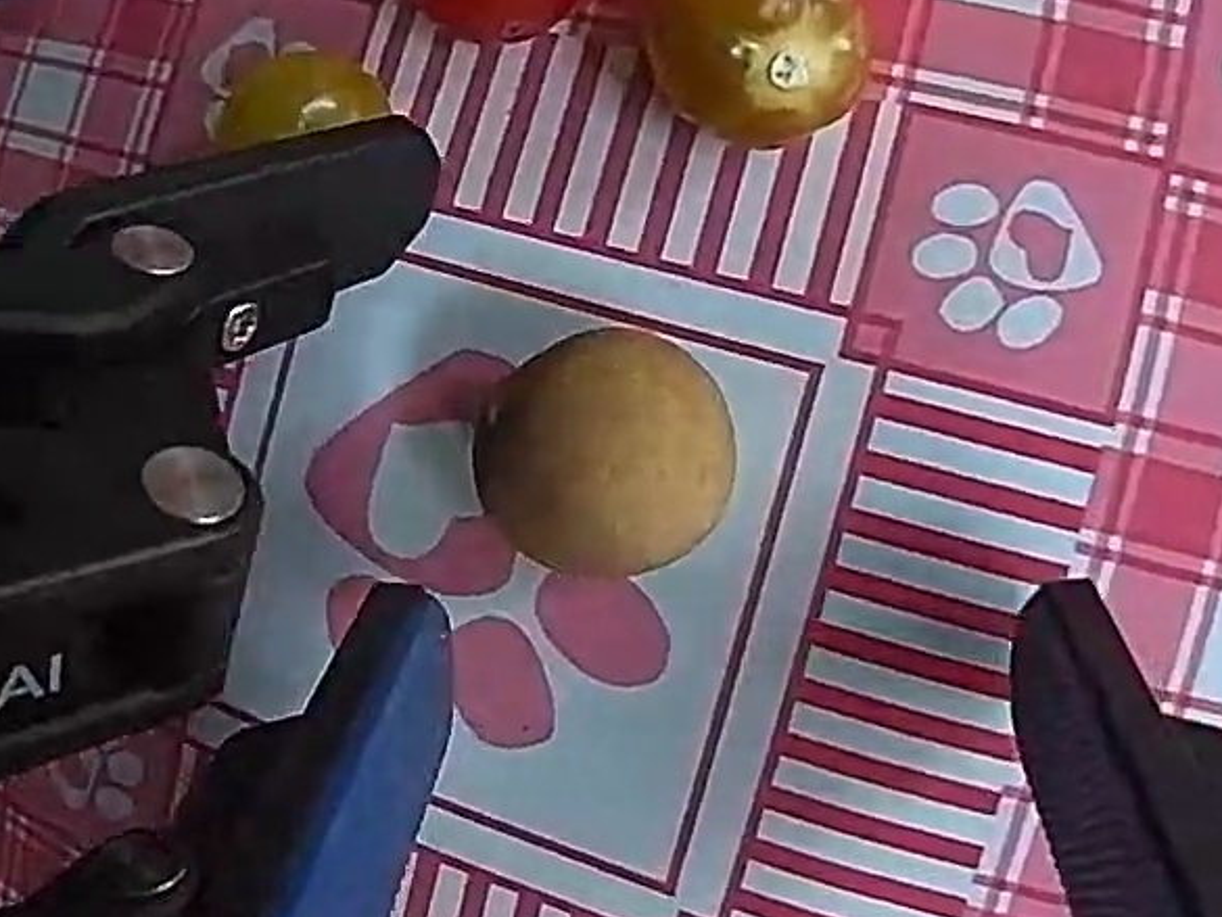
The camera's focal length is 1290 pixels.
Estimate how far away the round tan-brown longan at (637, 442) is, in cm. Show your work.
True size ≈ 2.7 cm
Opposite edges: (481, 511), (728, 403)
Apparent size = √((728 − 481)² + (511 − 403)²) = 270 px
Distance from the camera = focal length × true size / apparent size = 1290 × 2.7 / 270 = 12.9 cm
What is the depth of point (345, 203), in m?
0.127
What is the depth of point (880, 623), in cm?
13.3
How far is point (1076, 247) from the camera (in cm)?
13.4
